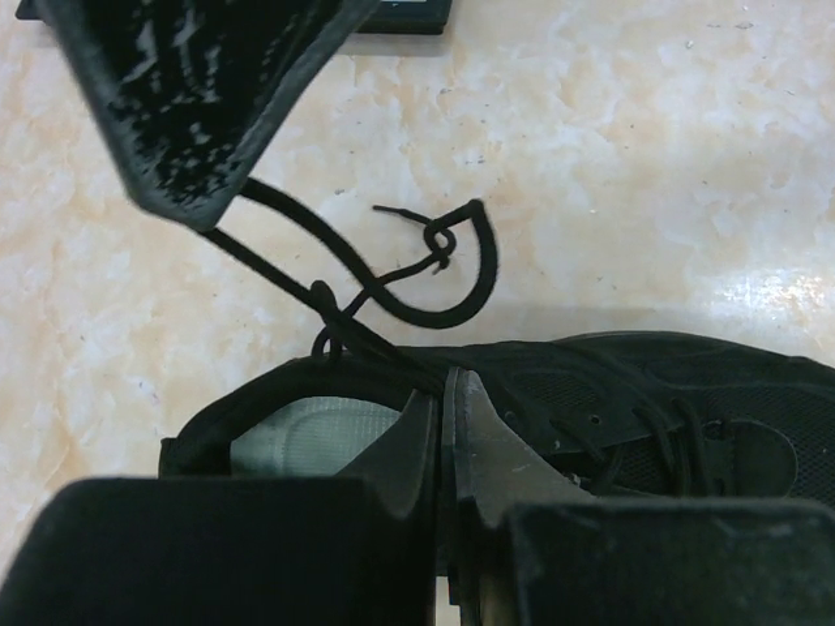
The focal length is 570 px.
- What's the lateral misalignment of the shoe at pixel column 663, row 414 relative to the jaws? Roughly is fine. Tell me briefly.
- Best guess: 70 millimeters to the right.
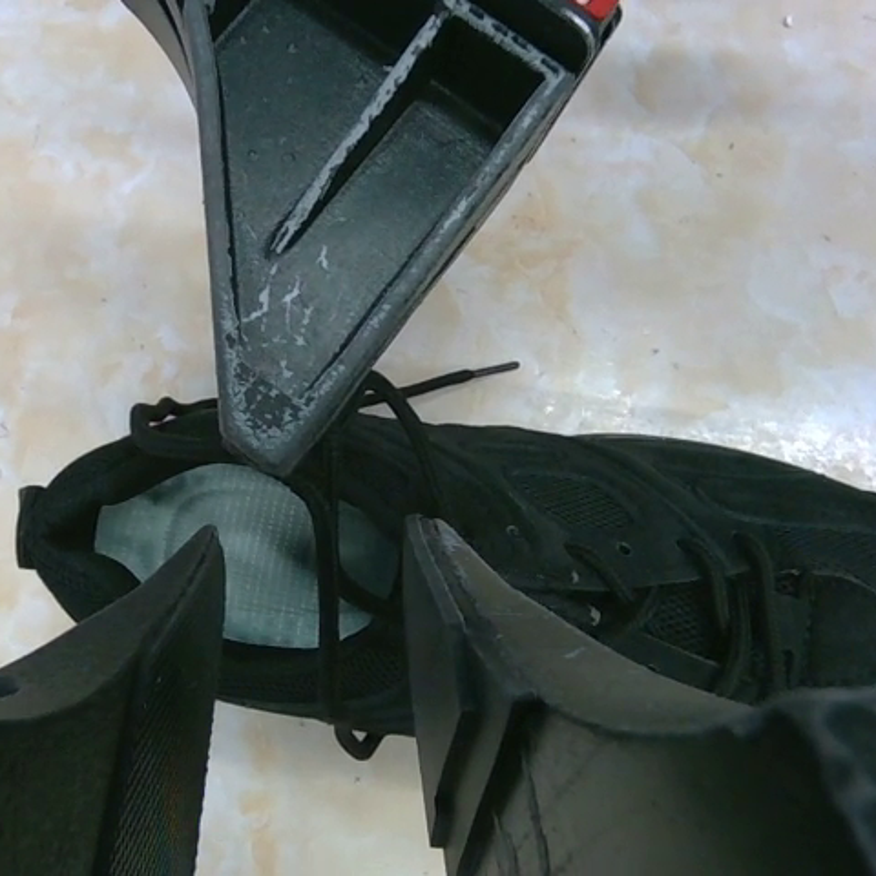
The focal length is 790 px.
- What's the lateral misalignment of the shoe at pixel column 763, row 579 relative to the jaws? Roughly is fine. Tell me briefly.
- Best guess: 102 millimeters to the right.
